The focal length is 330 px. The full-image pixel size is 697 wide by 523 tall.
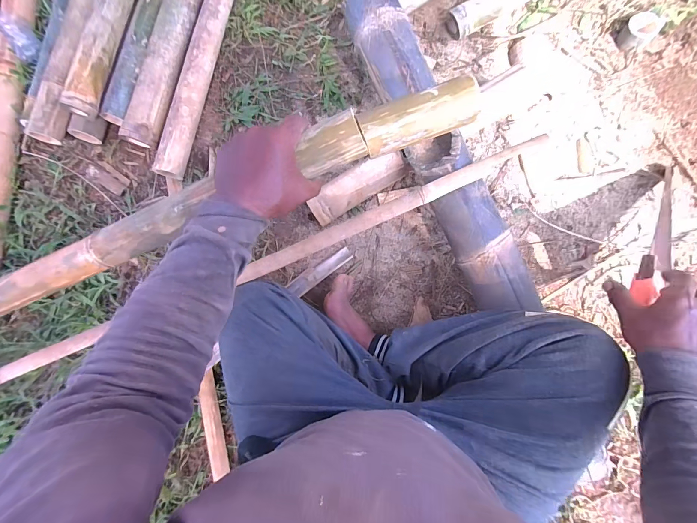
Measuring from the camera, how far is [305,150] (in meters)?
0.362

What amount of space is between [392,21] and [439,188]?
290 mm

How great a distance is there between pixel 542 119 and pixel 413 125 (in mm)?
535

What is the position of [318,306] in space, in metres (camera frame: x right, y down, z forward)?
(-0.063, 0.095, 0.687)

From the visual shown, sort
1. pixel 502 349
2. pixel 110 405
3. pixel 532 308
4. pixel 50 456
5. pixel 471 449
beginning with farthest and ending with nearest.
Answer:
pixel 532 308 → pixel 502 349 → pixel 471 449 → pixel 110 405 → pixel 50 456

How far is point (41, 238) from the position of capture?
74.2 centimetres

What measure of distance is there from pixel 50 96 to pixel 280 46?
503 mm

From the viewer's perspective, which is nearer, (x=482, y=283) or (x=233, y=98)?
(x=482, y=283)

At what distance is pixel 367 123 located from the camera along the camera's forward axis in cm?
35.8

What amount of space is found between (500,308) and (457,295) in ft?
0.446

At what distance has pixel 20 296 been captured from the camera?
46.7 centimetres

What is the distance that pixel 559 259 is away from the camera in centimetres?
67.4

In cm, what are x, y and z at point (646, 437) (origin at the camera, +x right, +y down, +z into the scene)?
(32.2, 18.9, 35.2)

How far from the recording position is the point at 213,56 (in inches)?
29.68

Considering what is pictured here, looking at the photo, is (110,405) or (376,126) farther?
(376,126)

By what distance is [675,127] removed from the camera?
699 millimetres

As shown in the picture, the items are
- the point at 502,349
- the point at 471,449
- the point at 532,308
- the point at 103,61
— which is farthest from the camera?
the point at 103,61

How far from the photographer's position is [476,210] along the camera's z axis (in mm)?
542

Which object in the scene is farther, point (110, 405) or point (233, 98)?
point (233, 98)

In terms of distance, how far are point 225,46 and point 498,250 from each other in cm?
78.1

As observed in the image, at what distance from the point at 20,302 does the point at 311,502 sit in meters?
0.545

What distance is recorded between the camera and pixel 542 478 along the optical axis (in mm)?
401

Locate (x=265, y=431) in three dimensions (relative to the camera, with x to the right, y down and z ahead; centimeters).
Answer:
(-12.0, 24.6, 47.3)
